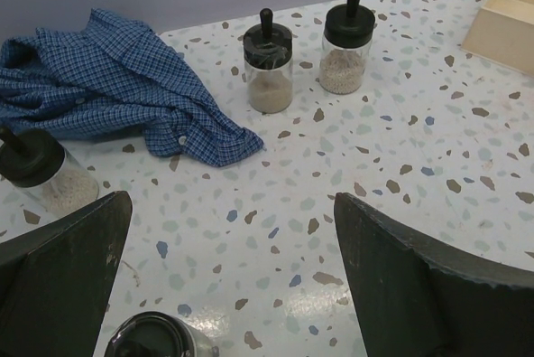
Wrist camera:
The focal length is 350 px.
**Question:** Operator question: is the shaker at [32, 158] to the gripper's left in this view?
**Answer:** Yes

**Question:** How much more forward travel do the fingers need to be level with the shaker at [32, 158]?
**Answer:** ~0.152 m

